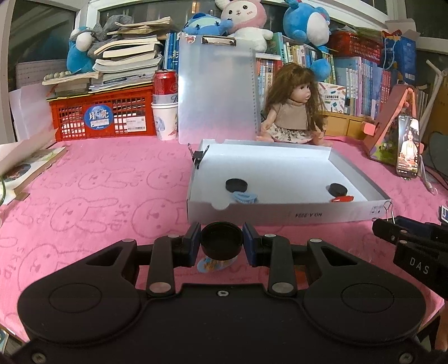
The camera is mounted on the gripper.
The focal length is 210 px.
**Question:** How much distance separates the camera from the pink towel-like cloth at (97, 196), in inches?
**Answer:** Approx. 11.3 in

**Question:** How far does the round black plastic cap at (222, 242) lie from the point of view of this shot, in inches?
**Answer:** Approx. 5.7 in

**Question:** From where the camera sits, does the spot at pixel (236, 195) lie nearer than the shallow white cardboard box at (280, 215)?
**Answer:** No

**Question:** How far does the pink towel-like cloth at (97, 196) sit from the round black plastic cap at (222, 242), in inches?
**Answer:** Approx. 9.6 in

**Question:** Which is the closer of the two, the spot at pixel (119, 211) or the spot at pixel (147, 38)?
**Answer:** The spot at pixel (119, 211)

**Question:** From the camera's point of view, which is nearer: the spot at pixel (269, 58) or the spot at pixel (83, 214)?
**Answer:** The spot at pixel (83, 214)

